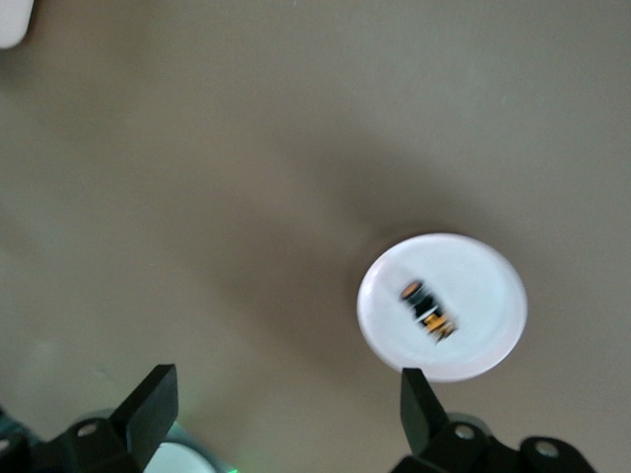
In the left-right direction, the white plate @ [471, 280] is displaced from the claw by one hundred eighty-eight millimetres to the right.
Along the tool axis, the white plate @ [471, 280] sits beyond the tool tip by two hundred sixty-eight millimetres.
